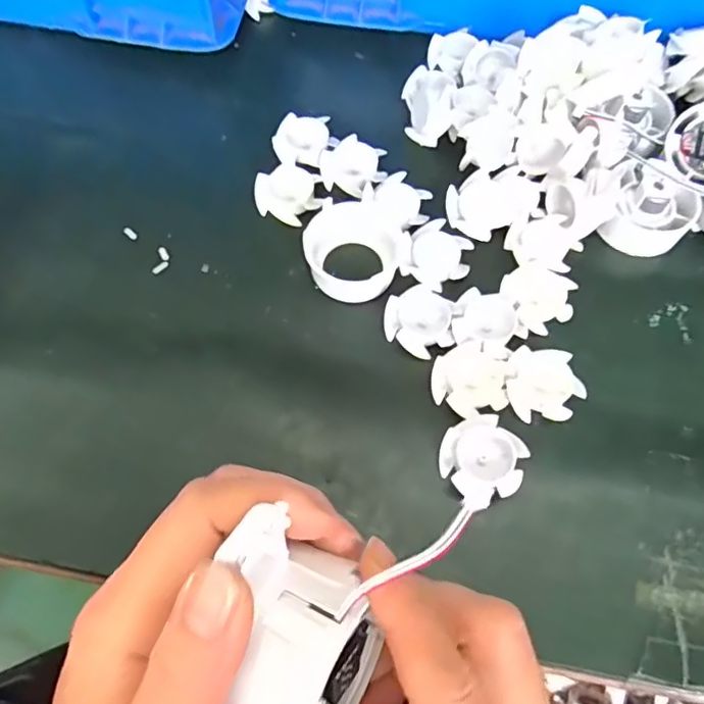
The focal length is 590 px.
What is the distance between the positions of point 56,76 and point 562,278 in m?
0.368

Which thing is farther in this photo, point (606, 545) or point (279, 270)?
point (279, 270)

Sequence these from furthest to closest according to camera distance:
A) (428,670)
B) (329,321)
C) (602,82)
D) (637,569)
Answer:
1. (602,82)
2. (329,321)
3. (637,569)
4. (428,670)

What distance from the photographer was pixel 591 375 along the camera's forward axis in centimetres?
31.3

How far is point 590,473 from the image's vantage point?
11.46 inches

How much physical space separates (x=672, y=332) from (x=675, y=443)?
6.7cm

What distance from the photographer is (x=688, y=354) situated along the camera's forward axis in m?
0.322

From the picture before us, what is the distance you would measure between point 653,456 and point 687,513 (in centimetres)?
3.0

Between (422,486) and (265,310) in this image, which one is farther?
(265,310)

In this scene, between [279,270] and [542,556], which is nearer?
[542,556]

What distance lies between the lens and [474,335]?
316 millimetres

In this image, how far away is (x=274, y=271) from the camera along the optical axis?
0.341 metres

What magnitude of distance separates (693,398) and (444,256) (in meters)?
0.153

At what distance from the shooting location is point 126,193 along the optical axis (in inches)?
14.38

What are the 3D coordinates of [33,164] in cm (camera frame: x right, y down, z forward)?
(-20.2, -11.9, 37.2)

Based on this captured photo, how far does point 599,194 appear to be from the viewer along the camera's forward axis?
13.05 inches

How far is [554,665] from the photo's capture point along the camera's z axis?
0.841 ft

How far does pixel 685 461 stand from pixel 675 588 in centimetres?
6.2

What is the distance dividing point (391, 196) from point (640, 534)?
0.742 ft

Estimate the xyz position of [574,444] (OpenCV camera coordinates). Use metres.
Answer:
(0.114, 0.047, 0.298)

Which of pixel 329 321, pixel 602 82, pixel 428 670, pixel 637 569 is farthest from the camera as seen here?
pixel 602 82

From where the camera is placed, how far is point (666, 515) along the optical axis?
0.282 metres

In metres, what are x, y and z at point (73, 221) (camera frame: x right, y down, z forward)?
(-0.167, -0.078, 0.351)
